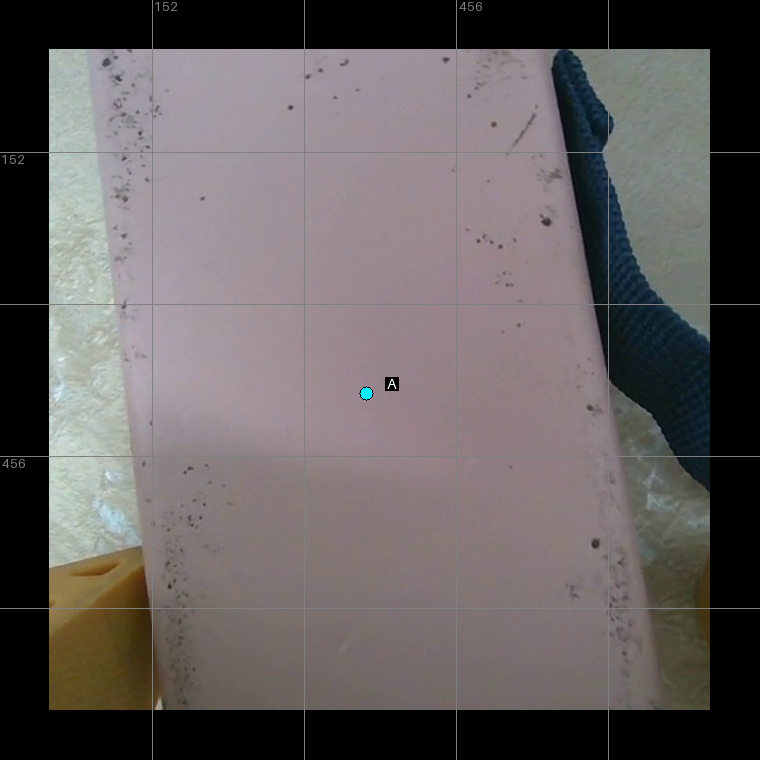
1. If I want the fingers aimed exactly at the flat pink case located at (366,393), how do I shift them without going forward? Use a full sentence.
The planar move that aligns the end effector with the flat pink case located at (366,393) is 0.4 inches to the left and 1.5 inches up.
